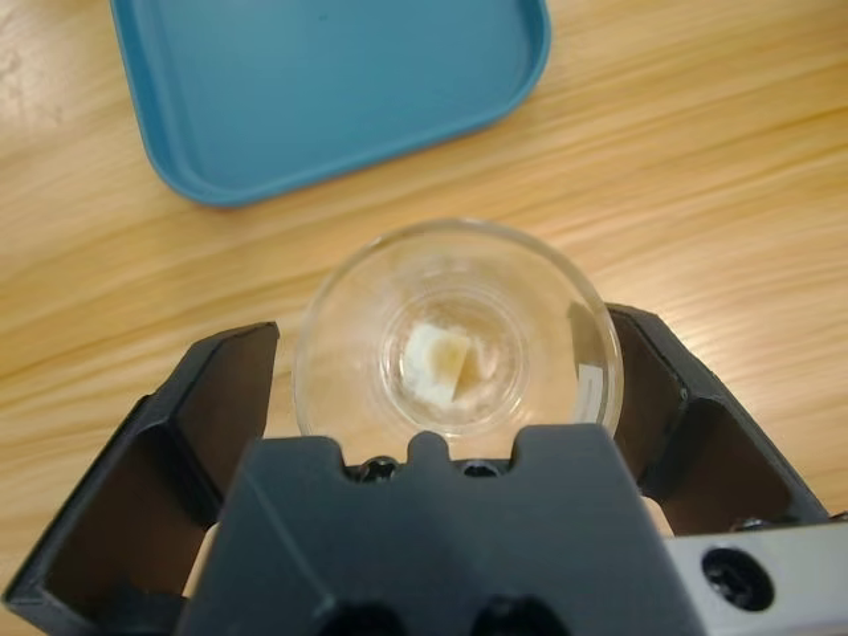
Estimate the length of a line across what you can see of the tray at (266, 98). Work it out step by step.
True span ≈ 16.3 cm
Edges: (134, 102), (520, 102)
Apparent span = 520 - 134 = 386 px
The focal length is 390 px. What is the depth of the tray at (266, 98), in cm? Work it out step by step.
Distance = focal length × true span / apparent span = 390 × 16.3 / 386 = 16.5 cm
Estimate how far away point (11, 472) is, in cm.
19.0
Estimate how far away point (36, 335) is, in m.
0.184
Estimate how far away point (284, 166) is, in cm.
16.7
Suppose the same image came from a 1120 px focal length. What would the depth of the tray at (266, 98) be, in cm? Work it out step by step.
Distance = focal length × true span / apparent span = 1120 × 16.3 / 386 = 47.3 cm
